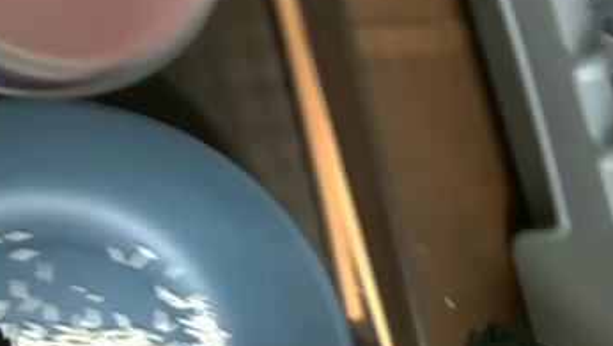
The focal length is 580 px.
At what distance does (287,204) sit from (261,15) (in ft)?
0.275

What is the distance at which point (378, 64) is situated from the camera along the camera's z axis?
282 mm

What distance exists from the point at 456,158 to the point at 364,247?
0.243 feet

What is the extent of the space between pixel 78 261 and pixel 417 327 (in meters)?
0.159

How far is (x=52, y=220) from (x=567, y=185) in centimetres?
22.3

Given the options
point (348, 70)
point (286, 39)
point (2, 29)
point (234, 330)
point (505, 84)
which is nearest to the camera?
point (2, 29)

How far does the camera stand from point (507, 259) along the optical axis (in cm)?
31.1

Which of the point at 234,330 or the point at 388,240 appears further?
the point at 388,240

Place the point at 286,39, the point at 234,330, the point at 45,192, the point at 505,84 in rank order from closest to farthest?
the point at 45,192 → the point at 234,330 → the point at 286,39 → the point at 505,84

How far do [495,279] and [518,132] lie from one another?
75 millimetres

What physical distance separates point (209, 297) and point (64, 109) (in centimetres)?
9.6

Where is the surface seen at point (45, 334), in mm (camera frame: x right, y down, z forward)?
(-92, 57, 194)

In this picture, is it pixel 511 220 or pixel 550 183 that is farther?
pixel 511 220

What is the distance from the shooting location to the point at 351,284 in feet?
0.840

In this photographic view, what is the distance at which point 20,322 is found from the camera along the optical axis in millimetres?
191

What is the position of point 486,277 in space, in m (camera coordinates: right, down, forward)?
(0.089, 0.052, 0.303)

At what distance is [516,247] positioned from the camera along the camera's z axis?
31.0 cm

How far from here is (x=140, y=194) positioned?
0.647ft

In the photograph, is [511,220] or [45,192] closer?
[45,192]

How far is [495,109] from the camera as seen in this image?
316mm

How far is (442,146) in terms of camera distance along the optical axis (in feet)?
0.973

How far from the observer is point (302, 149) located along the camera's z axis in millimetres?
254

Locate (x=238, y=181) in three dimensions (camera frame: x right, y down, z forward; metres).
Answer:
(-0.023, 0.003, 0.187)
